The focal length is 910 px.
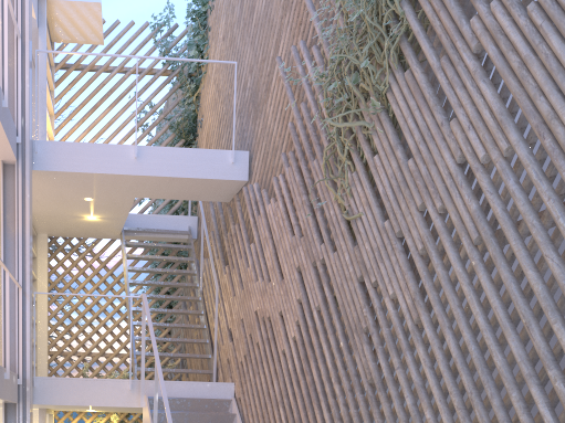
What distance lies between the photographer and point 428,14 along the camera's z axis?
3.36m

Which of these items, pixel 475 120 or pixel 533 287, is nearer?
pixel 533 287

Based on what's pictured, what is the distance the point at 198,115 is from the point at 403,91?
4410 mm

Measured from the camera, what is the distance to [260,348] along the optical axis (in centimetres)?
503

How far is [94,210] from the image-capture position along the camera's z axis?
6.57 metres

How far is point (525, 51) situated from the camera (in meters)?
2.71

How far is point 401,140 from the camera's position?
3.61 meters

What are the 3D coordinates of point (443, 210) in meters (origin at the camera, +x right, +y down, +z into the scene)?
(0.50, 0.01, 3.08)

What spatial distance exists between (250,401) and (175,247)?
223 cm

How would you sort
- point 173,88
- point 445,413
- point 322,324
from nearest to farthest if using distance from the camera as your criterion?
point 445,413
point 322,324
point 173,88

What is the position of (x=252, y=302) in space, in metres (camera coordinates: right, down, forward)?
(-0.16, 0.48, 5.29)

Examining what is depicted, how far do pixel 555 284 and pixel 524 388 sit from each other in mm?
3097

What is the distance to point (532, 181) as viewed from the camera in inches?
101

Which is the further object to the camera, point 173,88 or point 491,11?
point 173,88

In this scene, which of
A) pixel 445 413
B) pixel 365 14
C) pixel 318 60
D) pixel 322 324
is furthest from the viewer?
pixel 318 60

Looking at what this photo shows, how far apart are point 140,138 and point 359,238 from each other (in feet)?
14.1

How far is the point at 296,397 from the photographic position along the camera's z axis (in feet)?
14.1

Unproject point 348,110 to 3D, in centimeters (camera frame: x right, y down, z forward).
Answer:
(25, -35, 398)

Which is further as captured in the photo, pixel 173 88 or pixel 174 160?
pixel 173 88

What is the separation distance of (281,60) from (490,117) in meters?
2.50

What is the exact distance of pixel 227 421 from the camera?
5305mm

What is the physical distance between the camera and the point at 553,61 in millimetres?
2565

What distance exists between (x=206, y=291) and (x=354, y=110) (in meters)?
3.29
